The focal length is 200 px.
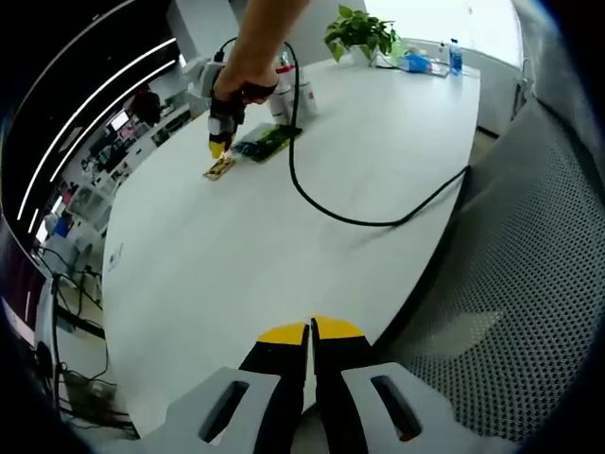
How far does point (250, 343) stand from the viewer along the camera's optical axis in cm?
15.3

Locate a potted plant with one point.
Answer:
(361, 33)

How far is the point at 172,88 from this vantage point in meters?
3.722

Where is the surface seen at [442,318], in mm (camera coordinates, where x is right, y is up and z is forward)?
(112, -75, 124)

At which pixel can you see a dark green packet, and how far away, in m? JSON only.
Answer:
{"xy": [266, 143], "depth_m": 0.359}

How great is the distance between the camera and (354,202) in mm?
220

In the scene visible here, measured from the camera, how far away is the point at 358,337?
0.084m

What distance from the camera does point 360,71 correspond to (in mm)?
655

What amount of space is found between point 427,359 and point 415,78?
825 millimetres

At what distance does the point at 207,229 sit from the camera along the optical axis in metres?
0.259

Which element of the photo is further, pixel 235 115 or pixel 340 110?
pixel 340 110

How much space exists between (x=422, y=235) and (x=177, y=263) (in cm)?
30.3

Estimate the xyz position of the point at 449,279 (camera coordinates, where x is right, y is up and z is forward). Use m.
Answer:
(0.127, -0.046, 0.141)

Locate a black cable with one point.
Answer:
(358,222)

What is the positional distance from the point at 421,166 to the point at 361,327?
0.213 m

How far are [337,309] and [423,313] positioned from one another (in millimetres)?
73

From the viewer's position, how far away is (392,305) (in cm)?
14.5

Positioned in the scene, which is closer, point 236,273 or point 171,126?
point 236,273

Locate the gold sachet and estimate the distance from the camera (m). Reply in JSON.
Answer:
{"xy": [219, 167], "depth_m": 0.358}

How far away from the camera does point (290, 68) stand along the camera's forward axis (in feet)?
1.035

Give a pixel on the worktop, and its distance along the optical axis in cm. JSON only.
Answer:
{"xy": [284, 236], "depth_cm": 21.6}

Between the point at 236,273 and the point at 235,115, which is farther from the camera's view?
the point at 235,115
